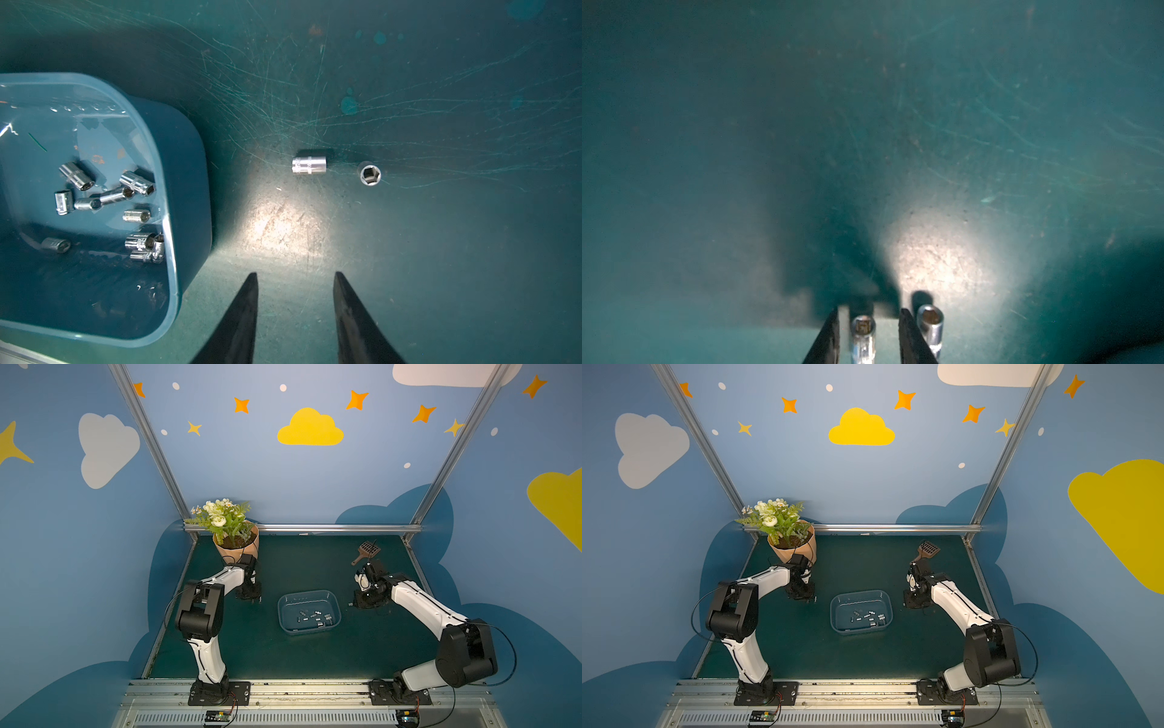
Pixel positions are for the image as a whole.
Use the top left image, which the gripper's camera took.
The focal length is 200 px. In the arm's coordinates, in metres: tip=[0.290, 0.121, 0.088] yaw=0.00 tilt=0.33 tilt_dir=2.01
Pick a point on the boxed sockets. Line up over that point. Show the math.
Boxed sockets: pixel (132, 189)
Where the gripper would land: (310, 224)
Gap right in the image ~ -0.163 m
Gap up in the image ~ 0.022 m
Image right, in the arm's axes = (cos(yaw), sin(yaw)) = (cos(0.00), sin(0.00)) = (1.000, 0.000)
Image up, in the arm's axes = (-sin(yaw), cos(yaw)) = (0.000, 1.000)
Move = gap right * image right + gap up * image up = -0.163 * (1.000, 0.000) + 0.022 * (0.000, 1.000) = (-0.163, 0.022) m
New position = tip + move = (0.290, 0.121) + (-0.163, 0.022) = (0.127, 0.143) m
Distance to move = sqrt((-0.163)**2 + 0.022**2) = 0.164 m
Lined up before moving (within 0.02 m)? 0.164 >= 0.02, so no
